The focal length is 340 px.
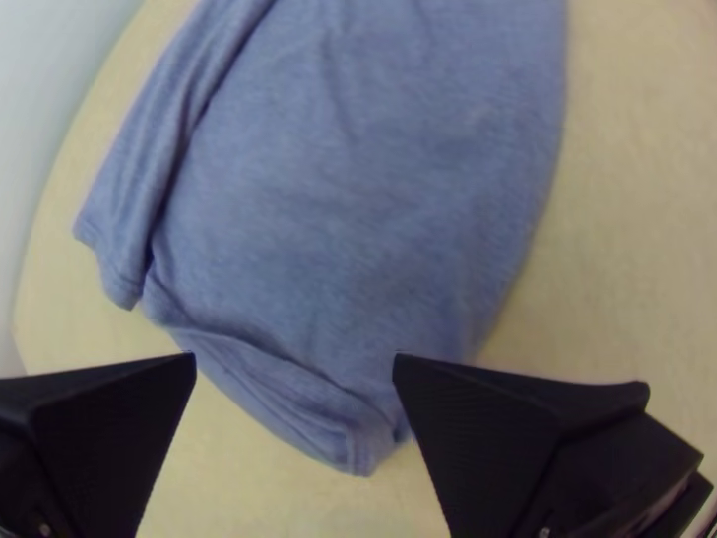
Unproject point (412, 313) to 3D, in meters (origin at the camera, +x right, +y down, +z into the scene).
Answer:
(0.026, 0.021, 0.164)

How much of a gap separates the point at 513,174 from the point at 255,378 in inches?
6.97

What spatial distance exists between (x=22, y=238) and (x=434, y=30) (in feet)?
1.84

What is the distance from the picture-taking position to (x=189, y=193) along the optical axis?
21.2 cm

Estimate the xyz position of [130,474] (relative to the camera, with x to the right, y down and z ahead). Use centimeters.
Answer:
(-5.0, 4.8, 5.6)

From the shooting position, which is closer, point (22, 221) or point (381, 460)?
point (381, 460)

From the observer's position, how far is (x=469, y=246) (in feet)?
0.52

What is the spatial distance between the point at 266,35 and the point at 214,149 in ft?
0.33

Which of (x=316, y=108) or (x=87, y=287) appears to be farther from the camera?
(x=87, y=287)

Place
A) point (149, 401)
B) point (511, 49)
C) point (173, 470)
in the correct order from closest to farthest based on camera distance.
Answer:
point (149, 401) → point (511, 49) → point (173, 470)

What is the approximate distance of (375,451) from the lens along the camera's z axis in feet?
0.53

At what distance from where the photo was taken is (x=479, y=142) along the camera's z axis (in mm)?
161

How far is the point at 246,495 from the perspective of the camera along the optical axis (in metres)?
0.18

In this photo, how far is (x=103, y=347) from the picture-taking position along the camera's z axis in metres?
0.23

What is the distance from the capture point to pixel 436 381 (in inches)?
3.44

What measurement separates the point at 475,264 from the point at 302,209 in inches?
3.78

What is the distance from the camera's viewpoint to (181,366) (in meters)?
0.09

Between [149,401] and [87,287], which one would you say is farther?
[87,287]

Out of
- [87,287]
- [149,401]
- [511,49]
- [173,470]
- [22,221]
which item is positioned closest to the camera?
[149,401]

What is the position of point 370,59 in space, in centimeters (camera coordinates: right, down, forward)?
(1.3, -12.7, 18.2)

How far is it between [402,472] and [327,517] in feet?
0.18

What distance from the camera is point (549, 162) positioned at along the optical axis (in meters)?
0.15
